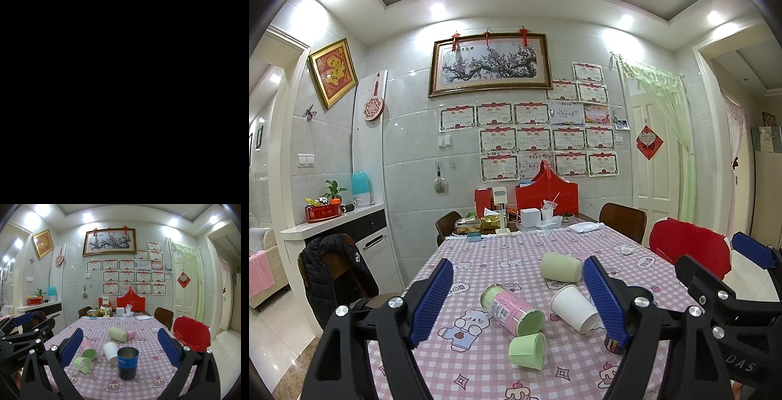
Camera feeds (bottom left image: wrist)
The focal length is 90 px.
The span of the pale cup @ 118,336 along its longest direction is 0.12 m.
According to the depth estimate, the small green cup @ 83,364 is 0.26 m from the camera.
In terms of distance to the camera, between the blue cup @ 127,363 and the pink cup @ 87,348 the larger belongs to the pink cup.
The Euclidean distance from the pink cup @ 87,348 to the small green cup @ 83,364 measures 0.08 m.
